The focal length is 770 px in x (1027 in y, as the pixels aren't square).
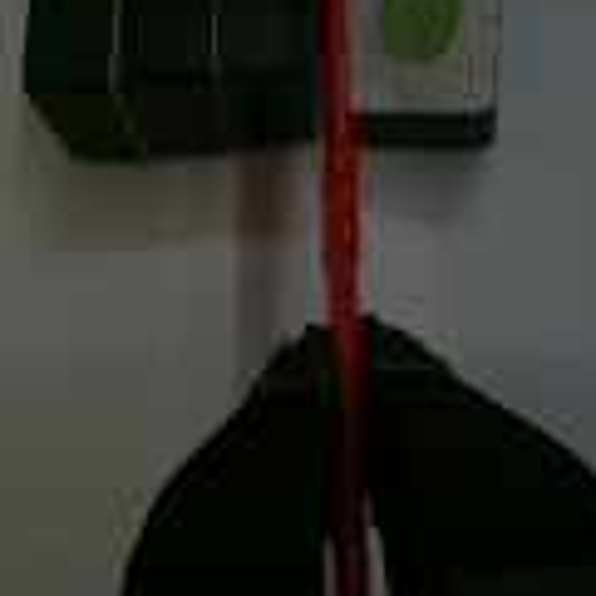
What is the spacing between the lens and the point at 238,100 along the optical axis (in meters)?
0.179

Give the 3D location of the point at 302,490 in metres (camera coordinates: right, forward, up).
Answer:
(0.001, 0.086, -0.016)

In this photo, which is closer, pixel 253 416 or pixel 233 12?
pixel 253 416

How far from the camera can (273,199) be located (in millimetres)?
197

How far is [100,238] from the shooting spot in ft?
0.648

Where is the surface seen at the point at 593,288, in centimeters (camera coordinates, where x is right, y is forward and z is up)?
(7.4, 19.1, 0.2)

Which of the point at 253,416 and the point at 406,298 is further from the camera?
the point at 406,298

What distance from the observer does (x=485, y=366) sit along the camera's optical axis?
0.189 metres

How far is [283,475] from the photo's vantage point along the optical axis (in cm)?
8.8

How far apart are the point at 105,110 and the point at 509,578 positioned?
13.3 cm

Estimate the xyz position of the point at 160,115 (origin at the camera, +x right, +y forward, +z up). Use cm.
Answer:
(-3.2, 18.0, 3.2)

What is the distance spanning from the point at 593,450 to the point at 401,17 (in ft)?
0.298

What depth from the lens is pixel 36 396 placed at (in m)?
0.192

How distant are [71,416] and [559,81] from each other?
0.460 feet

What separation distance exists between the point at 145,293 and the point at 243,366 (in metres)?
0.029

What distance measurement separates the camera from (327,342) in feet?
0.399

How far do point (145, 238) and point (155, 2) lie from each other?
0.047m

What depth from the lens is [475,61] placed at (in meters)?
0.179

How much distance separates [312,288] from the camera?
7.59 inches

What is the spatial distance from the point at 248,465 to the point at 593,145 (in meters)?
0.141
